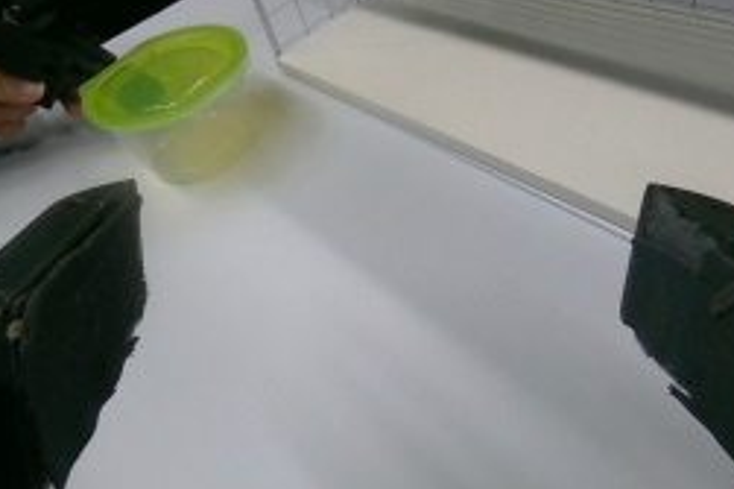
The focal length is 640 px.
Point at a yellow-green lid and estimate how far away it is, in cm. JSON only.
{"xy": [176, 68], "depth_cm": 42.7}
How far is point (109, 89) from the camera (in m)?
0.411
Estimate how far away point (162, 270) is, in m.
0.347
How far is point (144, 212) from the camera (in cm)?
39.1
